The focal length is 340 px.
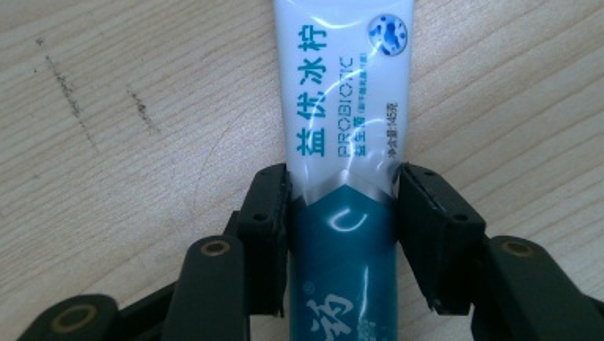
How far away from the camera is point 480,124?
111 millimetres

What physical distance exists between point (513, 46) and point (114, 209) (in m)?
0.145

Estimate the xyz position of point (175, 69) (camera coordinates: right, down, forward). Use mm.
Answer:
(-43, -34, 116)

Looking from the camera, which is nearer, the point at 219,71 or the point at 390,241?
the point at 390,241

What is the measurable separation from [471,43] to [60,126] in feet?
0.464

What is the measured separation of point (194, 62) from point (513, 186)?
11.4cm

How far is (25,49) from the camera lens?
11.9cm

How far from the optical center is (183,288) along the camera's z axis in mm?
59

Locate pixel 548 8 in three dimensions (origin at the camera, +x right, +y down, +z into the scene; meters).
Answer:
(0.079, -0.052, 0.108)

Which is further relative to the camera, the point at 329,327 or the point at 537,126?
the point at 537,126

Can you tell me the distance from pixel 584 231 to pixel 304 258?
0.317 feet

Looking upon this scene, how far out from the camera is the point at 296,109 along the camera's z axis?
0.086 m

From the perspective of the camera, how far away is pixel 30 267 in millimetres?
122

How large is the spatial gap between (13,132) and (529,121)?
0.575 ft

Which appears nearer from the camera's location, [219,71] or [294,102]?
[294,102]

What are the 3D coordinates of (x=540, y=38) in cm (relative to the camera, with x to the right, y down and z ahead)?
(7.7, -4.3, 10.8)

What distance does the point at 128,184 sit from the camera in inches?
4.66

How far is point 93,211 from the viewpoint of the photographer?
0.120 m

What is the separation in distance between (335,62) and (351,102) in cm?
1.1

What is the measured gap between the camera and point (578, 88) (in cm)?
10.8

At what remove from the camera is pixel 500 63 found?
0.359 ft
